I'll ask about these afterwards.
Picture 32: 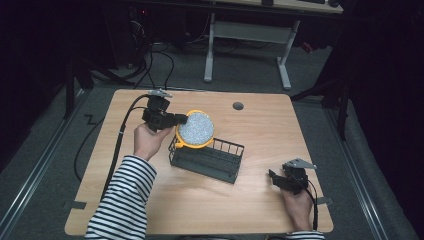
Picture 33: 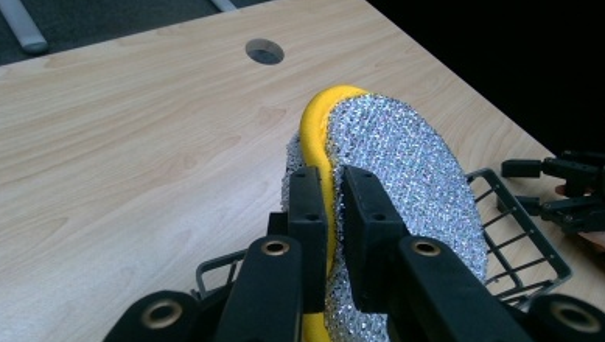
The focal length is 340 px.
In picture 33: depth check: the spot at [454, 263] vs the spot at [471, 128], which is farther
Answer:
the spot at [471, 128]
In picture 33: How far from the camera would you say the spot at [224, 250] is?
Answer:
about 27.5 cm
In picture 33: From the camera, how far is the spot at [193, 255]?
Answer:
about 26.6 cm
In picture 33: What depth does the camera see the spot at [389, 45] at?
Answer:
about 51.5 cm
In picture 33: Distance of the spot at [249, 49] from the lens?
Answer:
about 42.7 cm
